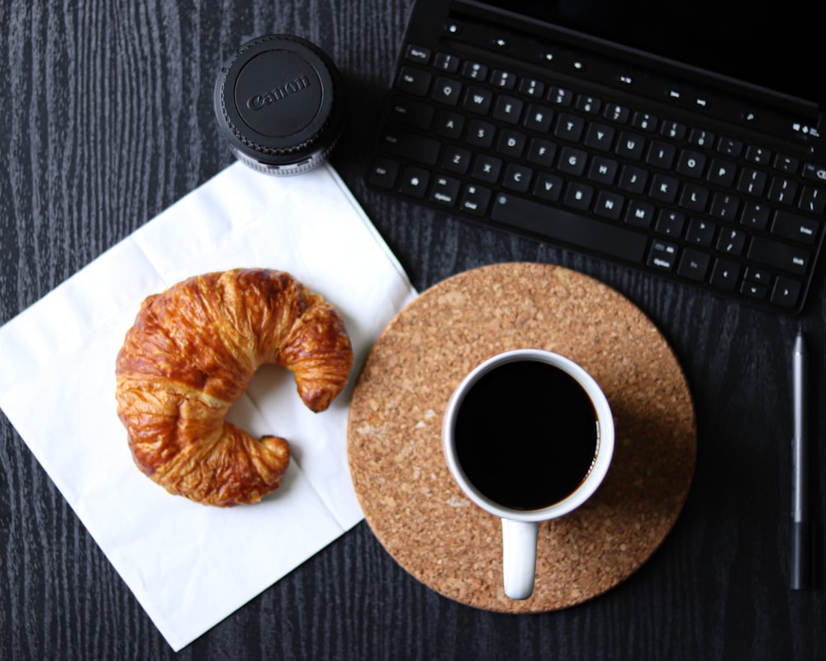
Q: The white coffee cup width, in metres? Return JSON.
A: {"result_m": 0.086}
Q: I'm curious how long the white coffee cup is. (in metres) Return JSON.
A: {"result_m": 0.124}
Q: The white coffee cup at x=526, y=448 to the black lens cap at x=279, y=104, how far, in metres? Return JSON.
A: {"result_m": 0.214}
